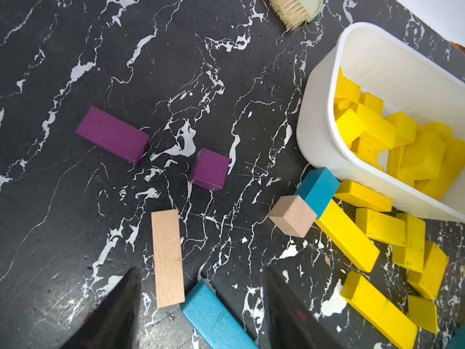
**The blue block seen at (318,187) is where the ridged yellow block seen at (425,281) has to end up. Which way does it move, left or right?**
left

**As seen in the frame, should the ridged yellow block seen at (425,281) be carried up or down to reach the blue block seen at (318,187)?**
up

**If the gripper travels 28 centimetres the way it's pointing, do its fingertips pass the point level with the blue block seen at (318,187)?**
yep

